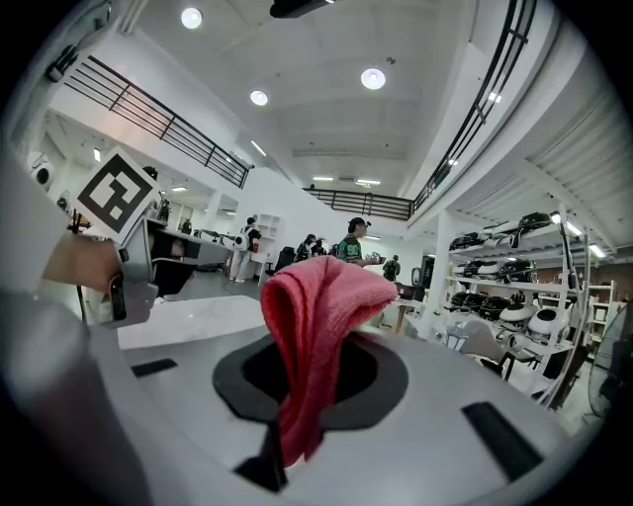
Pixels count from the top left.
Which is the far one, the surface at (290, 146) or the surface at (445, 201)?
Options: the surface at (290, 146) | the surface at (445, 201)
the surface at (290, 146)
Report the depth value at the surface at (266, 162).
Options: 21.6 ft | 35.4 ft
21.6 ft
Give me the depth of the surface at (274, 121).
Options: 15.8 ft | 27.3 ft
15.8 ft
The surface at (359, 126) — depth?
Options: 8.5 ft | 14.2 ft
14.2 ft
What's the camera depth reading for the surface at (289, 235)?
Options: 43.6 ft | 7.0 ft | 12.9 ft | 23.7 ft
12.9 ft
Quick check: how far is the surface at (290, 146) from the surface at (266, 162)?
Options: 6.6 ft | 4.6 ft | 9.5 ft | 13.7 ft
4.6 ft
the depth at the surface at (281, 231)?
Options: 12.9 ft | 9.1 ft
12.9 ft
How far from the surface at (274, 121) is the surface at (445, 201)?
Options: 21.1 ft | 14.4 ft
21.1 ft
